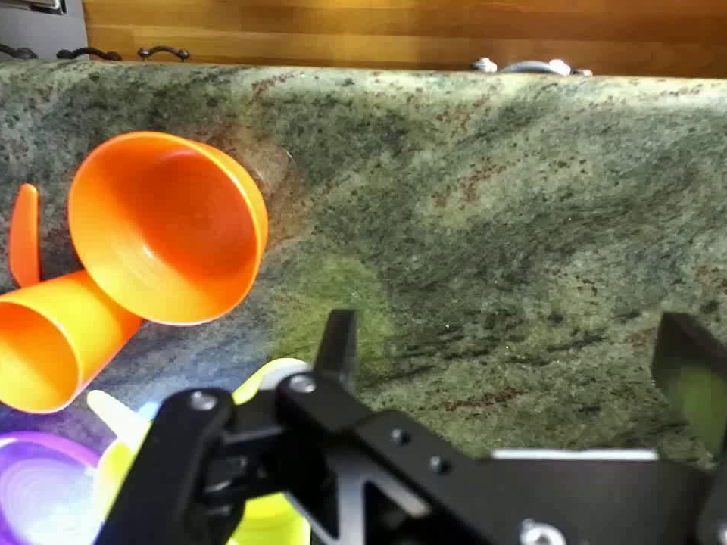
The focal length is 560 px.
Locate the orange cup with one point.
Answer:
(51,341)

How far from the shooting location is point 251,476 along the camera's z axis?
0.114 meters

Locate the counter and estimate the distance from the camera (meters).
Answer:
[487,204], 0.340 meters

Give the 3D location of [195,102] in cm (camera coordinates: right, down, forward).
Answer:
(-10.4, -10.6, 35.6)

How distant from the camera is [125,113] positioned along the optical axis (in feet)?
1.206

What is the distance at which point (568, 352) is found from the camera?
0.362 meters

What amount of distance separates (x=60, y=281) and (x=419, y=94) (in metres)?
0.252

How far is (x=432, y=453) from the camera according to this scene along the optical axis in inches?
3.43

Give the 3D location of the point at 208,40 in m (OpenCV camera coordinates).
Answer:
(-0.324, -0.489, 1.197)

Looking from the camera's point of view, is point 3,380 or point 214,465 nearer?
point 214,465

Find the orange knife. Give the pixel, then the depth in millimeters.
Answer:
(26, 238), 412 millimeters

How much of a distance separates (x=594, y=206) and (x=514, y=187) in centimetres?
4.9

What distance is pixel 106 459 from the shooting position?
29.8 cm

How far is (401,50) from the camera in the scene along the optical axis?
3.725ft

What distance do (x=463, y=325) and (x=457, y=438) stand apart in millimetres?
92

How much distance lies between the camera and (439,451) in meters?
0.087

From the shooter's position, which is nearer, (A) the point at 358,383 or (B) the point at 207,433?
(B) the point at 207,433

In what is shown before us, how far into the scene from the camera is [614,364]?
0.359 metres

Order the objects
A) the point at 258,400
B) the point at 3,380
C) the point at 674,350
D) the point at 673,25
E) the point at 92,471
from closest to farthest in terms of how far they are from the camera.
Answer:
the point at 258,400
the point at 674,350
the point at 3,380
the point at 92,471
the point at 673,25

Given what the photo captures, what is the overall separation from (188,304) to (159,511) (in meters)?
0.296
